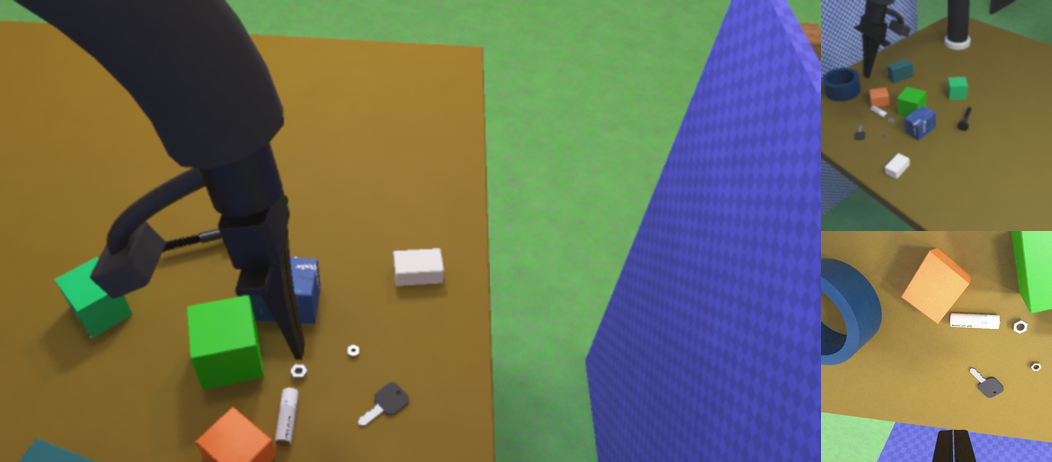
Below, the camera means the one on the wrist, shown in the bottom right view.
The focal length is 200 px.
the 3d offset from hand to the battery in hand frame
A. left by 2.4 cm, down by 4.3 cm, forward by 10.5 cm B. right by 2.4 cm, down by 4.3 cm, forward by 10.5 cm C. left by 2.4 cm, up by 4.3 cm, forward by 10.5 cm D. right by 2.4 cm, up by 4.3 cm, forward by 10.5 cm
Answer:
D
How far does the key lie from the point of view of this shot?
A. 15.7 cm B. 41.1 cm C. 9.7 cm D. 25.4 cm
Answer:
D
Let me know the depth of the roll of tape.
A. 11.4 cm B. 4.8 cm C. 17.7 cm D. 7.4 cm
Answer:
C
